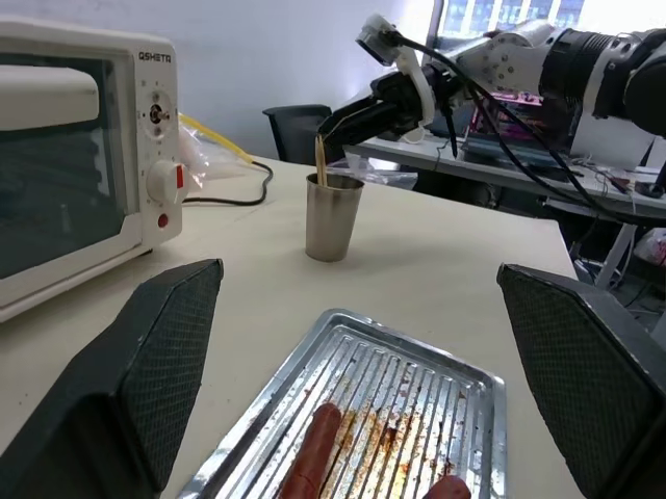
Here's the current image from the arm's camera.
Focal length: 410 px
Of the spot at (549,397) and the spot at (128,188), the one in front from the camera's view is the spot at (549,397).
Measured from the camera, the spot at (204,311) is 9 centimeters away.
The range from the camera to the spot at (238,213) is 54 centimeters.
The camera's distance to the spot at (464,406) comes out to 27 centimeters.
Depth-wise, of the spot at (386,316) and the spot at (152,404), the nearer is the spot at (152,404).
